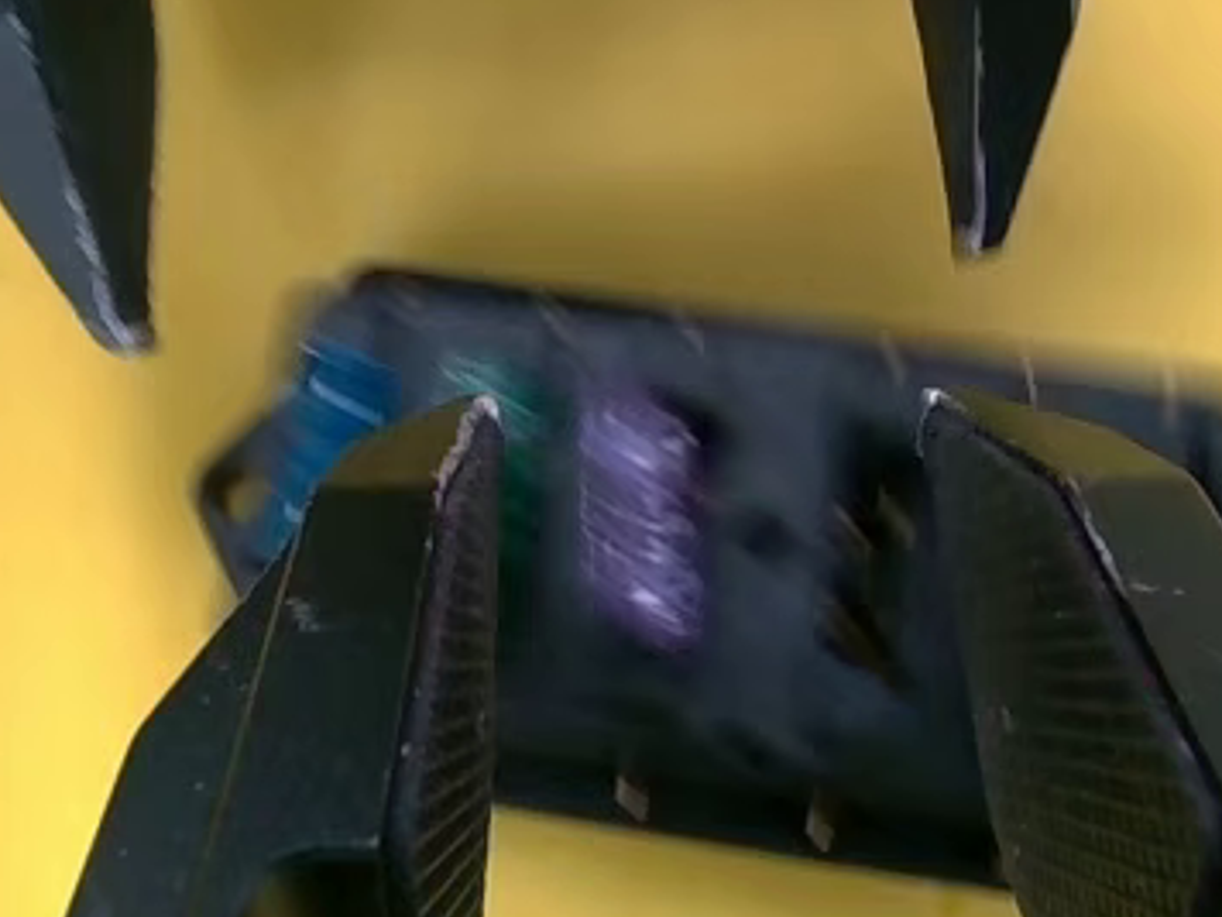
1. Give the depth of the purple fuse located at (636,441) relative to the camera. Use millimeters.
~120 millimeters
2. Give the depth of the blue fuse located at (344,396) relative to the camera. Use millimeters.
~124 millimeters
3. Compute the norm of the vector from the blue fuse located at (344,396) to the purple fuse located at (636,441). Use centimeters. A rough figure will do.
~3 centimeters
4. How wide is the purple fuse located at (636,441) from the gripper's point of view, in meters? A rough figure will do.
~0.01 meters
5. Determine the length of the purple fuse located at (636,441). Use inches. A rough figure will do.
~1 inch
